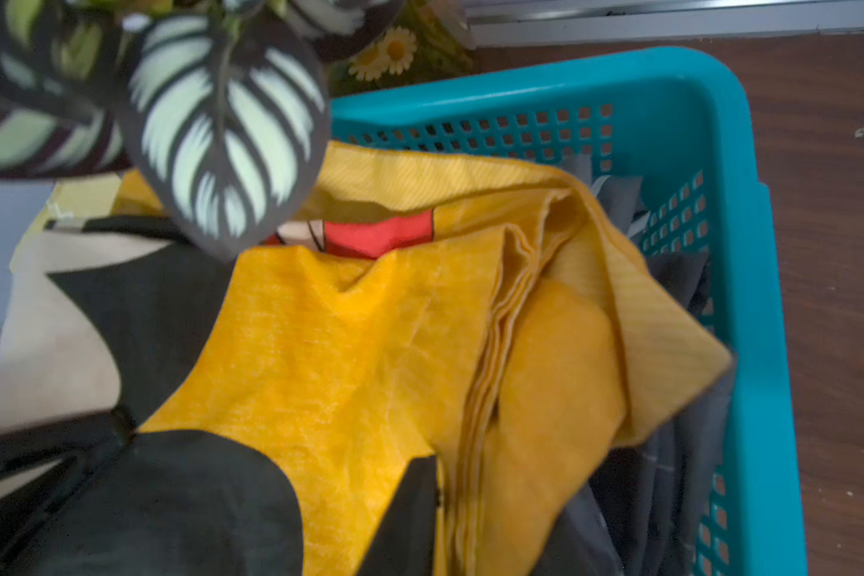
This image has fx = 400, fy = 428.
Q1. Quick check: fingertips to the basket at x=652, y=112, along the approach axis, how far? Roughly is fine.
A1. 14 centimetres

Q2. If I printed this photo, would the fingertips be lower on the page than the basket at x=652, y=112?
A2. Yes

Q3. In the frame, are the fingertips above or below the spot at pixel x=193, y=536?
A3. Above

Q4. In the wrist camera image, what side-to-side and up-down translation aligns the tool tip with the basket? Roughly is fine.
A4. Right: 10 centimetres, then up: 6 centimetres

